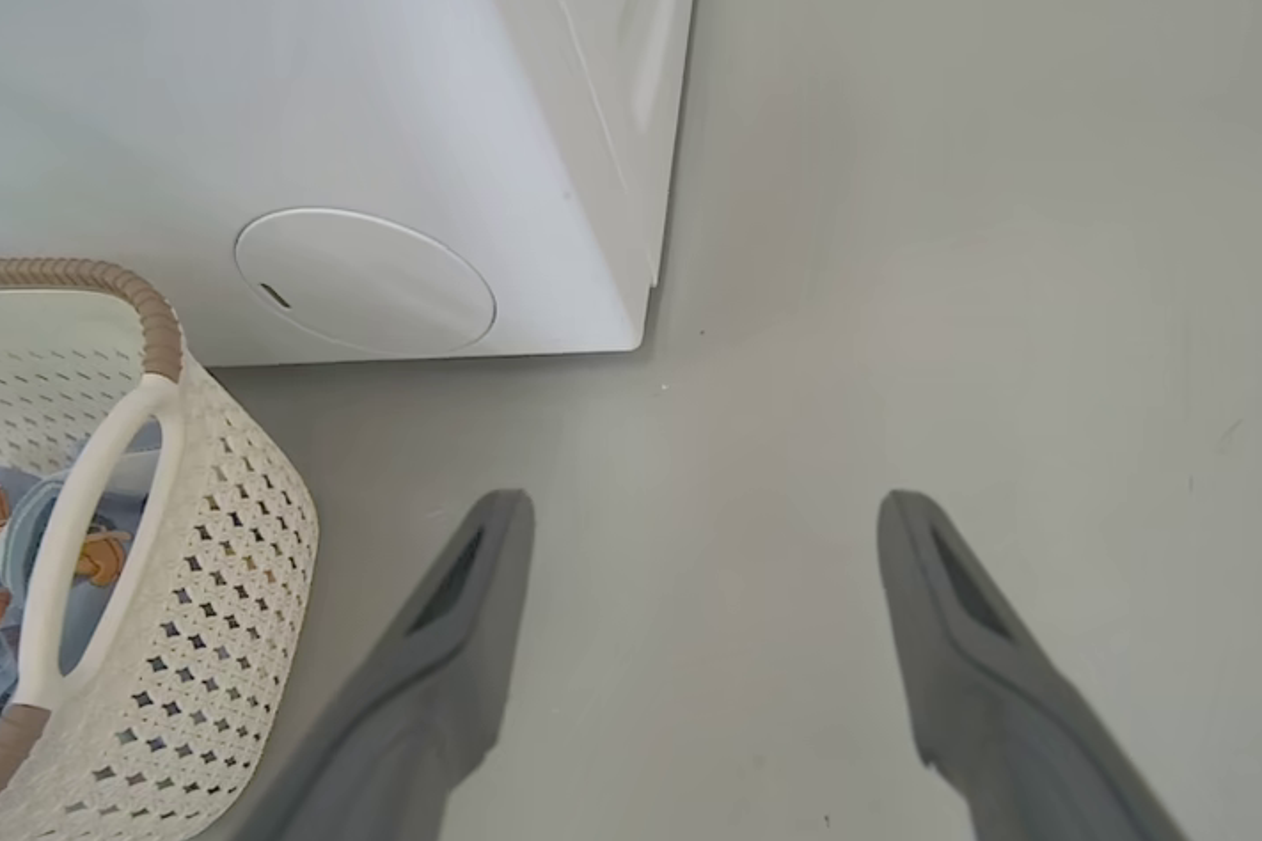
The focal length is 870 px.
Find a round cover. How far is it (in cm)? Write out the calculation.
Pixel: (362, 279)
Edge pixels: (238, 236), (488, 326)
Apparent size = sqrt((488 - 238)^2 + (326 - 236)^2) = 266 px
Real size: about 10.7 cm
Distance = focal length * real size / apparent size = 870 * 10.7 / 266 = 35.0 cm
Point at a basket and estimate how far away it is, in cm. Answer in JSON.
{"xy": [213, 518], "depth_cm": 31.0}
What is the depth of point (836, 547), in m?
0.354
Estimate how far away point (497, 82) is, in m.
0.266
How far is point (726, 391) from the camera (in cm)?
40.0
